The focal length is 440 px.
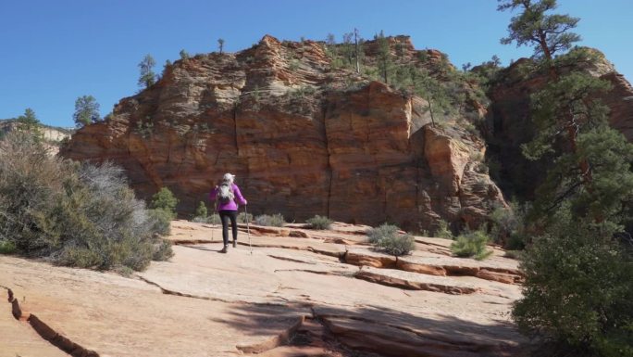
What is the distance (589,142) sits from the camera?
1165cm

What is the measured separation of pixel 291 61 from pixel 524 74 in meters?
26.8

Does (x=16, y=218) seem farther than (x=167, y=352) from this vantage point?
Yes

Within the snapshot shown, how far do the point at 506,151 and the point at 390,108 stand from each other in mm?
14305

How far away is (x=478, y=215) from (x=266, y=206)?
13654 millimetres

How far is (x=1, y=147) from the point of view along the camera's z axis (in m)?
6.96

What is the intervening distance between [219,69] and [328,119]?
1150 cm

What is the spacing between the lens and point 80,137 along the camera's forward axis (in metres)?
33.4

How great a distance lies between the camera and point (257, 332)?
4.44m

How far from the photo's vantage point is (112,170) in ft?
30.1

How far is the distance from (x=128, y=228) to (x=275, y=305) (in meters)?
2.88

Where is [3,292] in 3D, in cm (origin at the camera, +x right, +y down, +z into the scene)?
(-299, 109, 419)

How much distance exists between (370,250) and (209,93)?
2452 centimetres

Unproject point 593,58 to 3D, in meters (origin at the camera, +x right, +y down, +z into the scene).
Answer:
(8.37, -3.61, 13.25)

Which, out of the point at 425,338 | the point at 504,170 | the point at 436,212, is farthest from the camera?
the point at 504,170

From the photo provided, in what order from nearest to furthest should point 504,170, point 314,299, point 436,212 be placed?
point 314,299, point 436,212, point 504,170

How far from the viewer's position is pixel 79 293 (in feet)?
15.2

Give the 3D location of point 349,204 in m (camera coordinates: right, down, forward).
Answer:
(2.17, 1.71, 28.98)

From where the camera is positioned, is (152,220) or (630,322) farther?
(152,220)

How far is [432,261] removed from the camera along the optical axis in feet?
41.4

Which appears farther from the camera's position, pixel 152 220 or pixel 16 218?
pixel 152 220

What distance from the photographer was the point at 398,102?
30.3m

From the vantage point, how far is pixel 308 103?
106 feet
